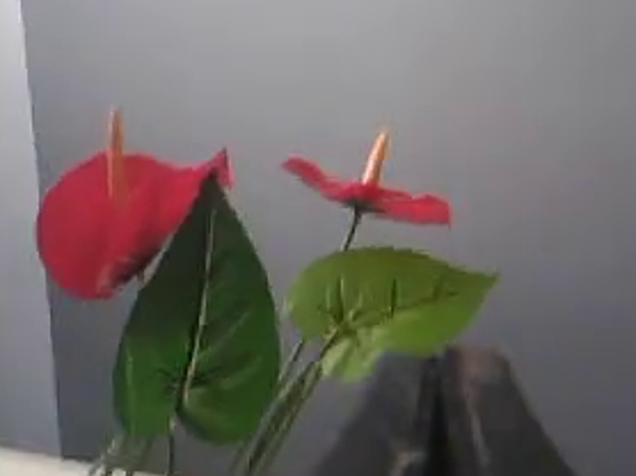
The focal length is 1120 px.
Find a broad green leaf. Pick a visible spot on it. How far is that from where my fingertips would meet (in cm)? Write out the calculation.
Where the fingertips would meet: at (440, 426), depth ≈ 12.0 cm
Broad green leaf: at (374, 303), depth ≈ 54.4 cm
Ahead = object depth - fingertip depth = 54.4 - 12.0 = 42.4 cm
Right of the fingertips ≈ -3.4 cm
Down from the fingertips ≈ 5.3 cm
Total distance = √(ahead² + right² + down²) = √(42.4² + (-3.4)² + 5.3²) = 42.9 cm
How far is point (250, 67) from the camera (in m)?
1.116
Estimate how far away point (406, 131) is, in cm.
105.5
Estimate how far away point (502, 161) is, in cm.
101.6
